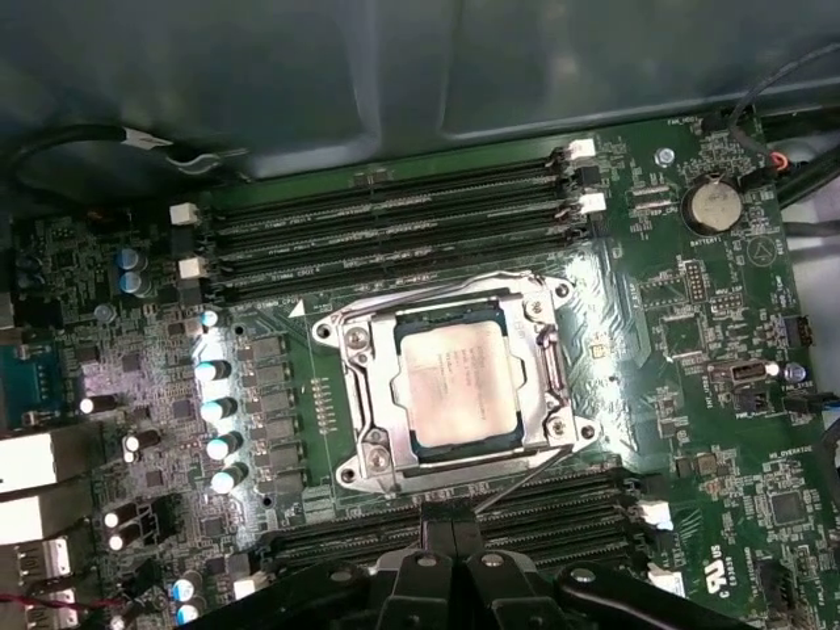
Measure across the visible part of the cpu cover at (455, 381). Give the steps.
Real size ≈ 8.2 cm
Edges: (348, 403), (562, 361)
Size in pixels = sqrt((562 - 348)^2 + (403 - 361)^2) = 218 px
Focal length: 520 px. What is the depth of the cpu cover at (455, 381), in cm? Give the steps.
Distance from the camera = focal length * real size / size in pixels = 520 * 8.2 / 218 = 19.6 cm
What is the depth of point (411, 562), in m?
0.11
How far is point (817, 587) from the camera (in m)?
0.20
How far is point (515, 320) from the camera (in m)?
0.20
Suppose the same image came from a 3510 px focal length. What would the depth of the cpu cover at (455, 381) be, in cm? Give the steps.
Distance from the camera = focal length * real size / size in pixels = 3510 * 8.2 / 218 = 132.0 cm
